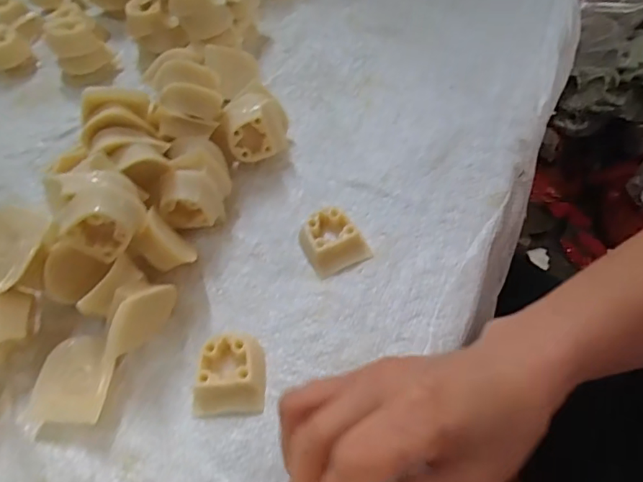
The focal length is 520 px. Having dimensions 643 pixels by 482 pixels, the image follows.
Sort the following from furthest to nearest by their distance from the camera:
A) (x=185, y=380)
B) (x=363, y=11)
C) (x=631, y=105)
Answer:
1. (x=631, y=105)
2. (x=363, y=11)
3. (x=185, y=380)

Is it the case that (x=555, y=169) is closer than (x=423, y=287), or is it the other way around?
(x=423, y=287)

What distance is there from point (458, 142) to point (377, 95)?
0.085 meters

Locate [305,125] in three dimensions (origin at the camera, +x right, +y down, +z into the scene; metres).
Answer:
(-0.012, -0.091, 0.407)

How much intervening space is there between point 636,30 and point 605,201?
0.385m

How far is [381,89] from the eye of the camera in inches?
16.99

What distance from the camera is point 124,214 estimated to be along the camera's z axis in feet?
0.907

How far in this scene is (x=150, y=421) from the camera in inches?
11.01

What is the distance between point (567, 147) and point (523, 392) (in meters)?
1.192

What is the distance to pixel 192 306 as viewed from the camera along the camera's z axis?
319mm

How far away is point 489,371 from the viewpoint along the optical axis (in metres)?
0.221

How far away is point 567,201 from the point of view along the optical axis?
4.109 ft

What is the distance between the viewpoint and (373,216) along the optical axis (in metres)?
0.351

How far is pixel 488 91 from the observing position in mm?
413

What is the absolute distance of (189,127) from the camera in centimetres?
34.3

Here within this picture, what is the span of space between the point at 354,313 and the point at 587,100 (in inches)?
37.12

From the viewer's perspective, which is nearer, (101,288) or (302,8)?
(101,288)

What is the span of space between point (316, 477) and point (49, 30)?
0.420 metres

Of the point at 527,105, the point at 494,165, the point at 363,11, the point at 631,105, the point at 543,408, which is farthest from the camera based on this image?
the point at 631,105

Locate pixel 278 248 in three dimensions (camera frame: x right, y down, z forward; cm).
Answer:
(-2.9, 0.5, 34.3)

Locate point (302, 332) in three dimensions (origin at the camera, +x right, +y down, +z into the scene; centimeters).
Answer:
(-1.1, 5.4, 30.5)

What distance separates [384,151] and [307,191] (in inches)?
2.64

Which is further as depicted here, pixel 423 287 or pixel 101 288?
pixel 423 287
